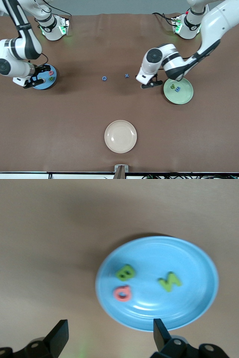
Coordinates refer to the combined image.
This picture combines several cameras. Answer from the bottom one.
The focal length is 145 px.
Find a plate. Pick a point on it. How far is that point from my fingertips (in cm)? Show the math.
Where the fingertips would meet: pixel (110, 321), depth ≈ 16.4 cm
Plate: pixel (194, 276), depth ≈ 24.2 cm
Ahead = object depth − fingertip depth = 24.2 − 16.4 = 7.8 cm
Right of the fingertips ≈ 13.6 cm
Down from the fingertips ≈ -4.8 cm
Straight-line distance = √(ahead² + right² + down²) = √(7.8² + 13.6² + (-4.8)²) = 16.4 cm
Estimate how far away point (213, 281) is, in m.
0.228
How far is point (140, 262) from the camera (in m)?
0.242
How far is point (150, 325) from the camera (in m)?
0.295
